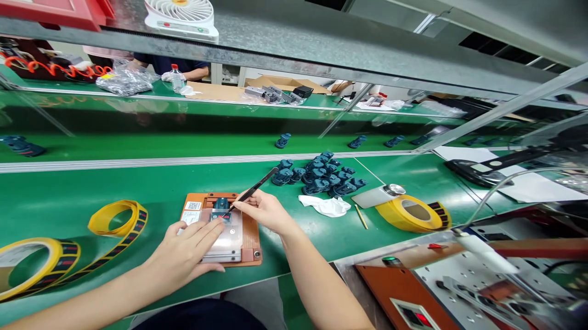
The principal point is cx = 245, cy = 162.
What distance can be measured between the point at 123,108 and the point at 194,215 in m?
1.91

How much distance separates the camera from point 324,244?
373 mm

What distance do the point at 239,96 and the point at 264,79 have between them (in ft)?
3.08

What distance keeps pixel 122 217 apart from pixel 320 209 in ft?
1.70

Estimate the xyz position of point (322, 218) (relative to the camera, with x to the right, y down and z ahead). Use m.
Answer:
(0.220, 0.214, 0.415)

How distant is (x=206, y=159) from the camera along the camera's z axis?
570 mm

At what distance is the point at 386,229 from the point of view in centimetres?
42.6

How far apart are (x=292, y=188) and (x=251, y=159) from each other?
0.20 metres

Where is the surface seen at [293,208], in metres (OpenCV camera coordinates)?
(0.139, 0.182, 0.426)

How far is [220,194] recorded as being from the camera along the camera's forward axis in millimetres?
366

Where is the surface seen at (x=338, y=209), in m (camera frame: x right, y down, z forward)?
(0.264, 0.182, 0.414)

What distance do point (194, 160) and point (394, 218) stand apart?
67.8 centimetres

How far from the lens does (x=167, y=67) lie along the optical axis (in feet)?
3.19

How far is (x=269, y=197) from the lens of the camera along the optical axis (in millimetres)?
282

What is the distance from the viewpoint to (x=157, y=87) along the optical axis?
108.7 cm

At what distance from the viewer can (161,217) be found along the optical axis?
363mm

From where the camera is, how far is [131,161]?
50.5 centimetres
